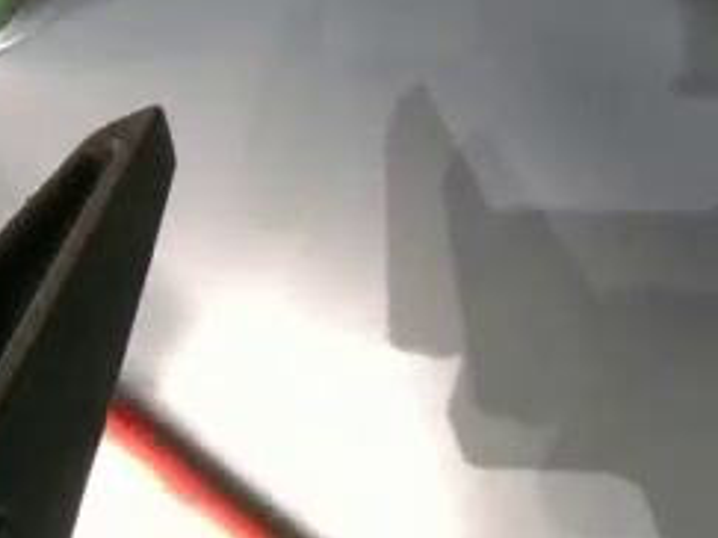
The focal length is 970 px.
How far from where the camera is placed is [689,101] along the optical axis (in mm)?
224

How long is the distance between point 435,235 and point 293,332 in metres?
0.041

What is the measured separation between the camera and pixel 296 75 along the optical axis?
0.239m

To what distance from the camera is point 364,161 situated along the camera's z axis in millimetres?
235

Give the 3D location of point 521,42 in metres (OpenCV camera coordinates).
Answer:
(0.040, -0.056, 0.231)

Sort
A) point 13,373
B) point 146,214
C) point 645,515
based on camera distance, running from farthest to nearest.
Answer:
point 645,515 → point 146,214 → point 13,373

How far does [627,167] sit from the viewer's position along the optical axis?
22.5cm

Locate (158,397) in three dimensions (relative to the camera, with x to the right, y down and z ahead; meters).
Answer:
(-0.046, 0.029, 0.238)

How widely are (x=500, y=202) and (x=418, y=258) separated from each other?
0.024m

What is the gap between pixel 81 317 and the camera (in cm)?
10.3

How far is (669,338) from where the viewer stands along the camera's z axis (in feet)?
0.726

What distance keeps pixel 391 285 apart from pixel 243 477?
0.182ft

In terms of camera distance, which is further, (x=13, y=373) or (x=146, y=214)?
(x=146, y=214)

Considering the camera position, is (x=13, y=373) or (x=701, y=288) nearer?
(x=13, y=373)

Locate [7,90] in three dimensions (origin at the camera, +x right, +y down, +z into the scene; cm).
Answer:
(-8.7, -4.5, 25.1)

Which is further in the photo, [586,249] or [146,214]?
[586,249]

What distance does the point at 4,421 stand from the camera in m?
0.086

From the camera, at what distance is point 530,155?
229 millimetres

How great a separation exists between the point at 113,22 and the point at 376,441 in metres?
0.123

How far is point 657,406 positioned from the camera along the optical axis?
22.1 cm

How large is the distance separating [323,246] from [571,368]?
65 millimetres

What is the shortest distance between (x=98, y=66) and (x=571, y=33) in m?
0.118

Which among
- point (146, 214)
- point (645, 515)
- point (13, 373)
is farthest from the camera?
point (645, 515)
